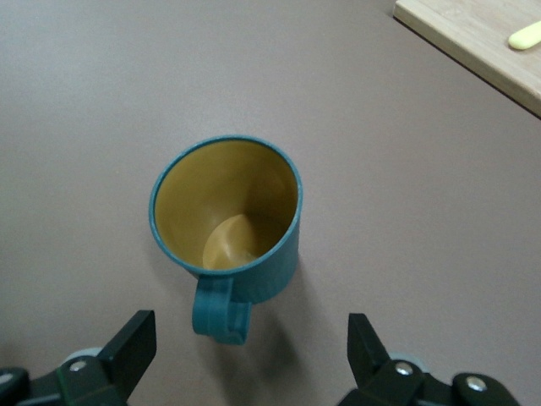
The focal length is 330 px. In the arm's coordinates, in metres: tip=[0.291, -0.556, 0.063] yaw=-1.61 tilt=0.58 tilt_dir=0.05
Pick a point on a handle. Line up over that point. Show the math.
Handle: at (218, 317)
Spot straight below the gripper: (265, 344)
Error right in the picture ≈ -0.014 m
Error up in the picture ≈ 0.004 m
Picture right, in the arm's axes = (cos(yaw), sin(yaw)) = (cos(-1.61), sin(-1.61)) = (-0.039, -0.999)
Picture up, in the arm's axes = (-sin(yaw), cos(yaw)) = (0.999, -0.039)
Move = error right · picture right + error up · picture up = -0.014 · (-0.039, -0.999) + 0.004 · (0.999, -0.039) = (0.005, 0.014) m
New position = tip + move = (0.291, -0.556) + (0.005, 0.014) = (0.296, -0.542) m
Length of the move = √(0.005² + 0.014²) = 0.015 m
Lined up to begin with (within 0.02 m)? 0.015 < 0.02, so yes
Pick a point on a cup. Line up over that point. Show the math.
Cup: at (224, 211)
Spot straight below the gripper: (265, 344)
Error right in the picture ≈ -0.030 m
Error up in the picture ≈ 0.096 m
Picture right, in the arm's axes = (cos(yaw), sin(yaw)) = (cos(-1.61), sin(-1.61)) = (-0.039, -0.999)
Picture up, in the arm's axes = (-sin(yaw), cos(yaw)) = (0.999, -0.039)
Move = error right · picture right + error up · picture up = -0.030 · (-0.039, -0.999) + 0.096 · (0.999, -0.039) = (0.097, 0.026) m
New position = tip + move = (0.291, -0.556) + (0.097, 0.026) = (0.388, -0.530) m
Length of the move = √(0.097² + 0.026²) = 0.100 m
Lined up to begin with (within 0.02 m)? 0.100 ≥ 0.02, so no
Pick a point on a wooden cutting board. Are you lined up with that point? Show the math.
Wooden cutting board: at (472, 30)
Spot straight below the gripper: (265, 344)
Error right in the picture ≈ 0.220 m
Error up in the picture ≈ 0.300 m
Picture right, in the arm's axes = (cos(yaw), sin(yaw)) = (cos(-1.61), sin(-1.61)) = (-0.039, -0.999)
Picture up, in the arm's axes = (-sin(yaw), cos(yaw)) = (0.999, -0.039)
Move = error right · picture right + error up · picture up = 0.220 · (-0.039, -0.999) + 0.300 · (0.999, -0.039) = (0.291, -0.231) m
New position = tip + move = (0.291, -0.556) + (0.291, -0.231) = (0.582, -0.787) m
Length of the move = √(0.291² + (-0.231)²) = 0.372 m
Lined up (within 0.02 m)? 0.372 ≥ 0.02, so no
